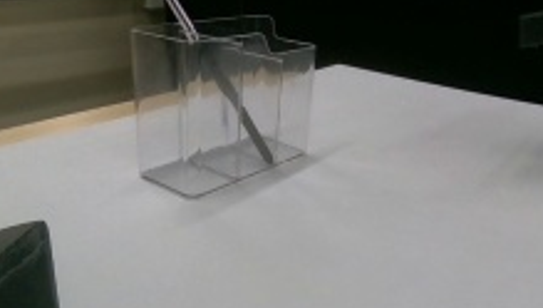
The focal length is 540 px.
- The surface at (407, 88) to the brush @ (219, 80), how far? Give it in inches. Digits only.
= 14.5
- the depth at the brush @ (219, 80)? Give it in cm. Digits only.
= 33.8
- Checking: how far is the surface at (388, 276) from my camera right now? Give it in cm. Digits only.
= 28.1
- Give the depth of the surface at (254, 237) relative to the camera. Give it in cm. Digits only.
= 31.1
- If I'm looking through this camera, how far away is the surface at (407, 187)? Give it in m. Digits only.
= 0.387
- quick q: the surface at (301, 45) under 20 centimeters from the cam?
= no
